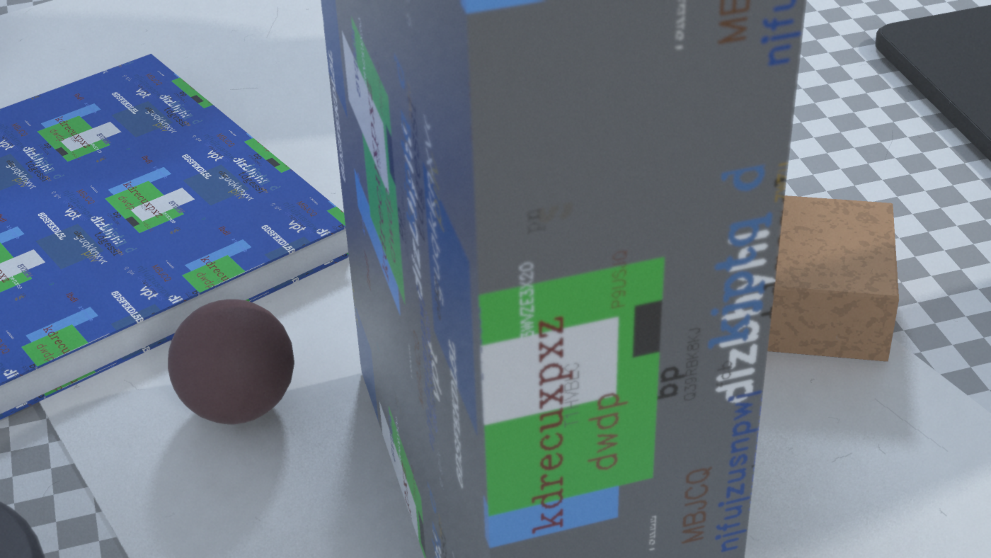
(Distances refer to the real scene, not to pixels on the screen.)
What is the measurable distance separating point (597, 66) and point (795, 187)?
340 mm

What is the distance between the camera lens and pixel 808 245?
51.4 cm

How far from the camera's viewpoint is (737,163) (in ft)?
0.95

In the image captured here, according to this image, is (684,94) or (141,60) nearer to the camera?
(684,94)

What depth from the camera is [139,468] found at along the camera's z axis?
1.573 ft

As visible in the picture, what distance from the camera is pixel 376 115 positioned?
0.37 meters

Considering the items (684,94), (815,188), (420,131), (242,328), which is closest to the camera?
(684,94)

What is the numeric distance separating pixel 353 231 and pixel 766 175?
0.622 ft

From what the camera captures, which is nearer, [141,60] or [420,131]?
[420,131]

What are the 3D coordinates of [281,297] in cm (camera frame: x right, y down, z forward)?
(-7.6, 0.6, 54.5)

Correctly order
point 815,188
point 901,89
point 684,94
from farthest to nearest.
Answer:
1. point 901,89
2. point 815,188
3. point 684,94

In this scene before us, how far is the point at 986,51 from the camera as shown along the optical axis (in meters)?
0.65

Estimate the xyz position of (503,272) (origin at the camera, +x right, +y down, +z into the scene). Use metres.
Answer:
(0.002, -0.001, 0.288)

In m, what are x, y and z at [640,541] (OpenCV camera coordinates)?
(0.033, 0.060, 0.347)

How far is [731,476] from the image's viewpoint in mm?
342

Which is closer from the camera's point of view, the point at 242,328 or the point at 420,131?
the point at 420,131

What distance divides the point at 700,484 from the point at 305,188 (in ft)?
0.89

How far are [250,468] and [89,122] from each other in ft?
0.66

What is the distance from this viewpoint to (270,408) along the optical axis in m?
0.48

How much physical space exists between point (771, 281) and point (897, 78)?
1.218ft

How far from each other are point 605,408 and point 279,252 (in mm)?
248

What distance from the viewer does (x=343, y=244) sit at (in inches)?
22.01

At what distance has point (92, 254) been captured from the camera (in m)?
0.54
